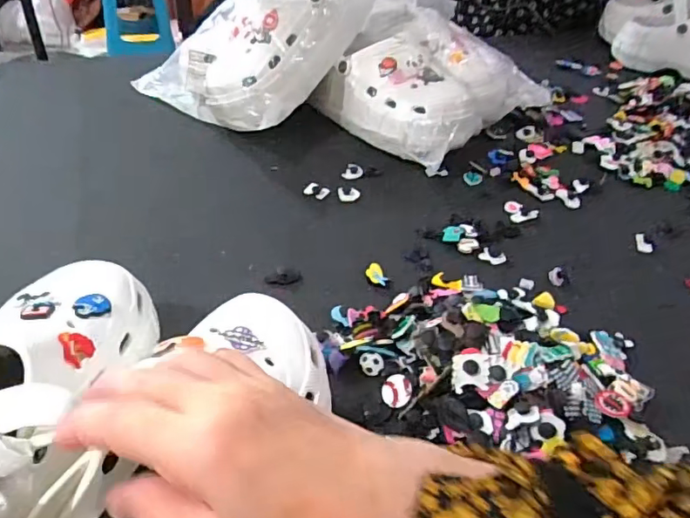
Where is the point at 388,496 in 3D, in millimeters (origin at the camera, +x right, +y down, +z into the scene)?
(15, 84, 189)

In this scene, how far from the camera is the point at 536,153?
0.779m

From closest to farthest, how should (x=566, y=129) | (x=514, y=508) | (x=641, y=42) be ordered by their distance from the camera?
(x=514, y=508) → (x=566, y=129) → (x=641, y=42)

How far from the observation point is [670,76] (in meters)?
1.061

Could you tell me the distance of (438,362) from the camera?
1.468 feet

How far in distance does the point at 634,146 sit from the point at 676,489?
2.210ft

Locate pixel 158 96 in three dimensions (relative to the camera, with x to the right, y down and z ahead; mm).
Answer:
(-278, -242, 801)

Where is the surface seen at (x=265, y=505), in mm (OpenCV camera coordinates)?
(-27, 83, 175)

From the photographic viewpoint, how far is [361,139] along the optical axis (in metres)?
0.743

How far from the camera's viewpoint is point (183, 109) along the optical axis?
784 mm

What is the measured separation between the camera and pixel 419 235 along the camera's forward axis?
0.611m

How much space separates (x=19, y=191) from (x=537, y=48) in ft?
3.594

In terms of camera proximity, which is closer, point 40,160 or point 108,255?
point 108,255

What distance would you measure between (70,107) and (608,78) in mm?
896

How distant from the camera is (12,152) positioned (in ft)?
2.115

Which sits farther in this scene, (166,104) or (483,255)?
(166,104)

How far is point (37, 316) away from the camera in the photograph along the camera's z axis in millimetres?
332

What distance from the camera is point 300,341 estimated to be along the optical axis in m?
0.372

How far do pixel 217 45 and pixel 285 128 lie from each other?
0.138 m

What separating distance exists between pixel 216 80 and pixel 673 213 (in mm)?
602

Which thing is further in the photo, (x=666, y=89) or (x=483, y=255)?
(x=666, y=89)

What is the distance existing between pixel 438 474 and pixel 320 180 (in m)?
0.514

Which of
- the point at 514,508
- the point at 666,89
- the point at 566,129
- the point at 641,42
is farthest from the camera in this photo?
the point at 641,42
